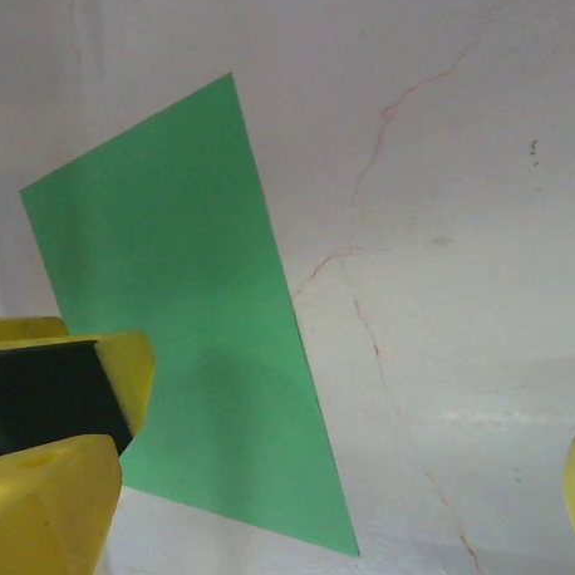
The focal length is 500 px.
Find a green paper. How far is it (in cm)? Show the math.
Location: (152, 225)
Opposite edges: (125, 132), (228, 516)
Span in the image = sqrt((228 - 125)^2 + (516 - 132)^2) = 398 px
Actual span: about 19.5 cm
Depth = focal length * actual span / span in the image = 500 * 19.5 / 398 = 24.5 cm
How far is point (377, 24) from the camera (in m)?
0.137
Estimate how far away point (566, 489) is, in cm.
9.5
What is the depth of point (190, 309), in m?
0.224
